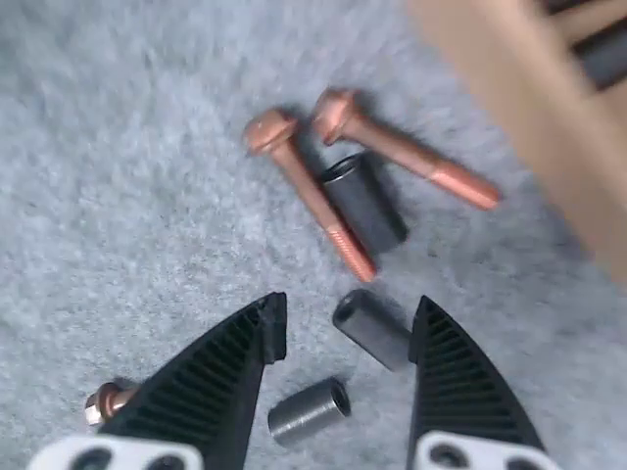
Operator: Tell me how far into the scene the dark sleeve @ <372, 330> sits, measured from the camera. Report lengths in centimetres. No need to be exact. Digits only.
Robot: 17
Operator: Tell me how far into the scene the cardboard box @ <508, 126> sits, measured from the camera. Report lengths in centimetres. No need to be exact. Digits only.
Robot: 15
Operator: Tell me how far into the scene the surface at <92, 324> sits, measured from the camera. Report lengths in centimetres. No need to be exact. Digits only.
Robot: 19
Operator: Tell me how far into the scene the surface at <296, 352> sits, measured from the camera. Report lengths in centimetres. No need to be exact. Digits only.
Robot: 20
